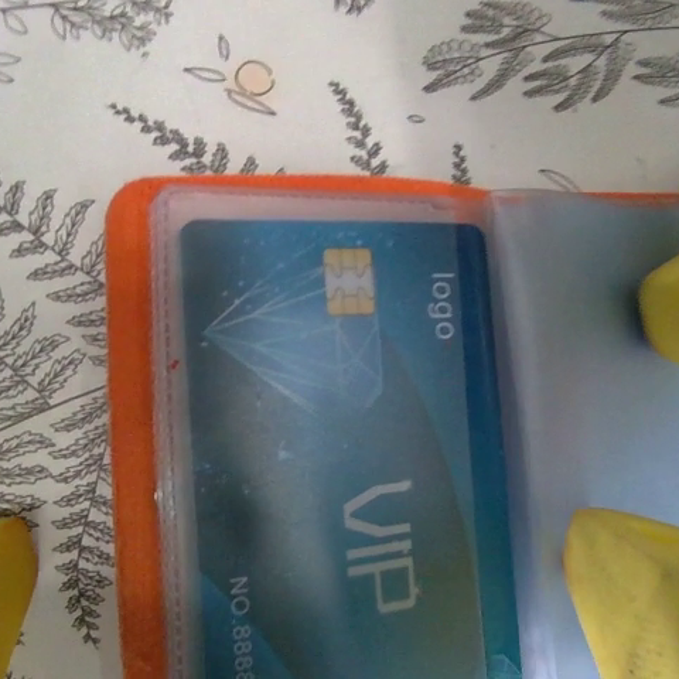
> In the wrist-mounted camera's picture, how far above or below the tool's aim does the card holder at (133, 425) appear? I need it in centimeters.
2.2 up
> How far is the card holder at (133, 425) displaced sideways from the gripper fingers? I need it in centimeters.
2.6 left
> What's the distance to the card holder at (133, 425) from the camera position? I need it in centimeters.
8.7
